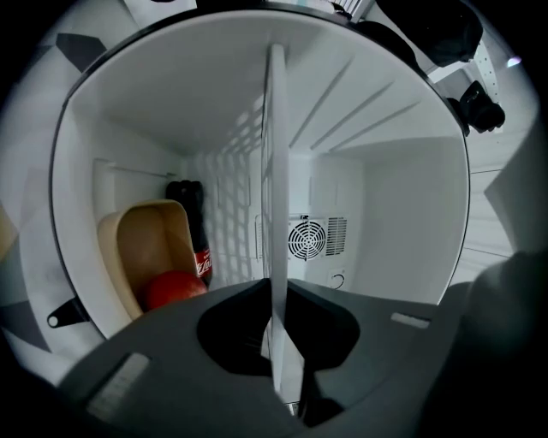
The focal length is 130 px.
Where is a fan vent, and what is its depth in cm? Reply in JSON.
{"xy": [306, 238], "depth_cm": 25.4}
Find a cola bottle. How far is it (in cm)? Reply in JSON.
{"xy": [187, 192], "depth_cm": 17.3}
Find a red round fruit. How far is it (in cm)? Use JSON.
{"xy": [169, 281], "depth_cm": 10.5}
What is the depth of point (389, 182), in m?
0.189
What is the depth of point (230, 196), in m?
0.225
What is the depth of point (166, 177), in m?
0.171
